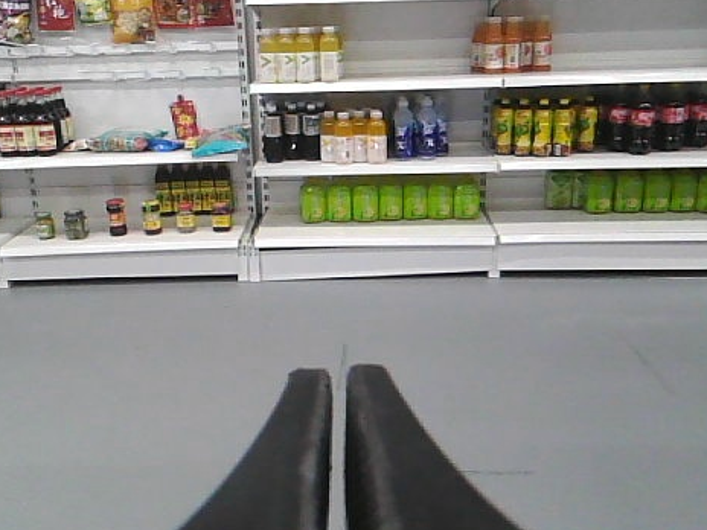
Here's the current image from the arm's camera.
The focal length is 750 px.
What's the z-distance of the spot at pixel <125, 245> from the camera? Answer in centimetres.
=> 273.7cm
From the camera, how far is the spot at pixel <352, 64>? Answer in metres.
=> 2.869m
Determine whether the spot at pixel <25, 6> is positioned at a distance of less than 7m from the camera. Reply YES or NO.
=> YES
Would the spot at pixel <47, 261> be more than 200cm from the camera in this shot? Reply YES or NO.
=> YES
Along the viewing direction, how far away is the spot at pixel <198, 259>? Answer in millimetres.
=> 2750mm
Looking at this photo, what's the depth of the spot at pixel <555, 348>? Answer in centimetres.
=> 226.2cm
